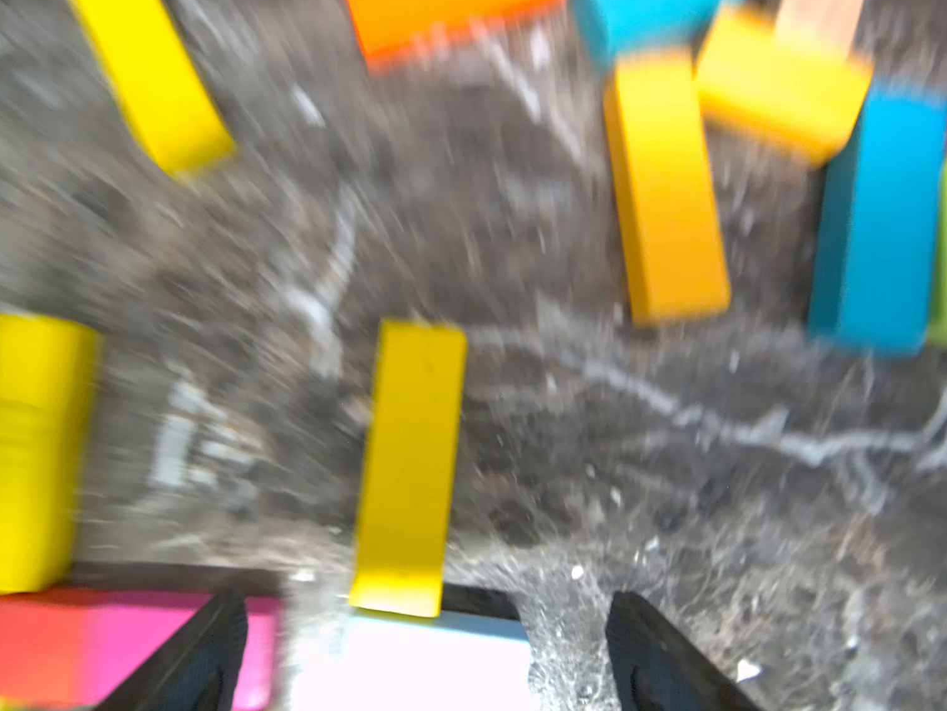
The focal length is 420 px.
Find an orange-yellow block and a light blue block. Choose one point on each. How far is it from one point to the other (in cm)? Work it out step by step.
Orange-yellow block: pixel (652, 115), depth ≈ 16.0 cm
Light blue block: pixel (875, 259), depth ≈ 15.2 cm
Offset in the image plane ≈ 9.2 cm
Depth offset = 16.0 - 15.2 = 0.8 cm
Total distance = √(offset in the image plane² + depth offset²) = √(9.2² + 0.8²) = 9.2 cm
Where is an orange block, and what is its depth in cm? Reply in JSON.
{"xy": [4, 646], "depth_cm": 14.3}
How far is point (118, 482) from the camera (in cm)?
16.3
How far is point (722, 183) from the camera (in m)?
0.17
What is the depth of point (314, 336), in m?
0.17
